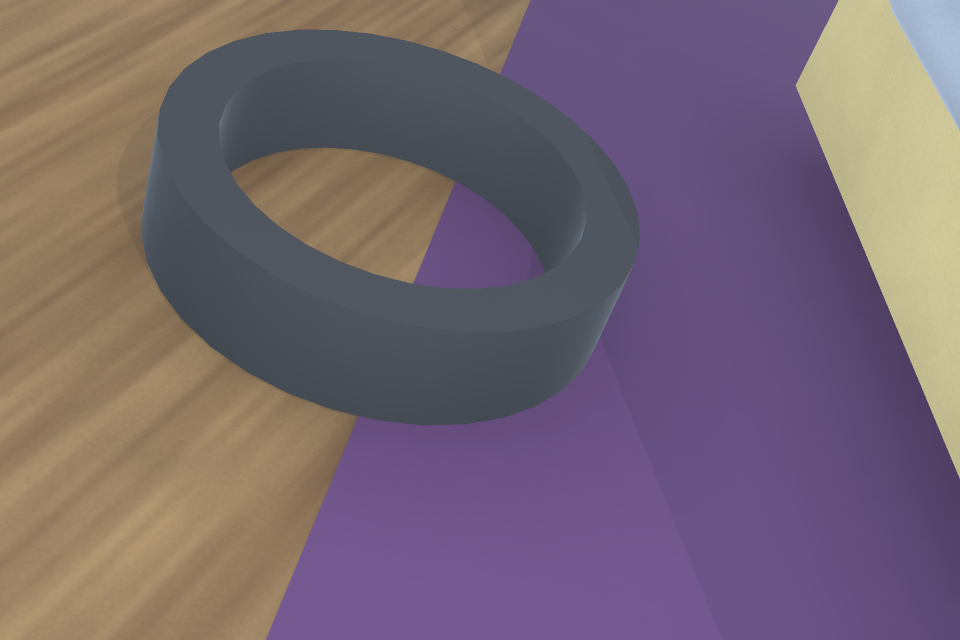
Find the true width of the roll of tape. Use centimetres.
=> 9.3
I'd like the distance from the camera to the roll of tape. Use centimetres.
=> 23.7
